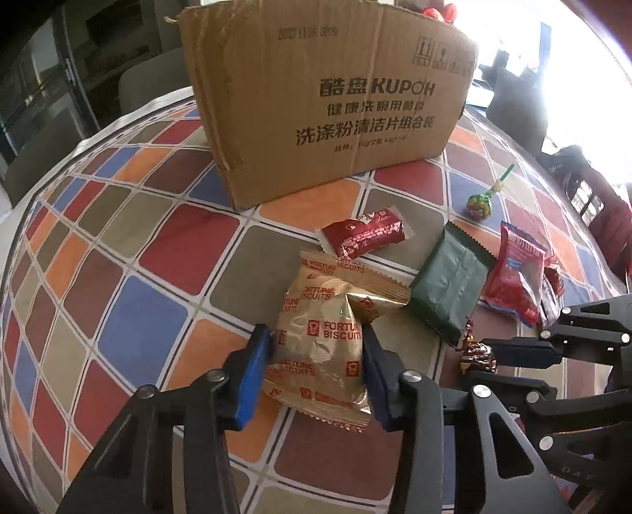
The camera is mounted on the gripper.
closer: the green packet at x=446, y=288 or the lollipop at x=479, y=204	the green packet
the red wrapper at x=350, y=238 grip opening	2 cm
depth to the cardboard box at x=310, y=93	11 cm
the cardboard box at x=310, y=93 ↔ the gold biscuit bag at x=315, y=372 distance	15 cm
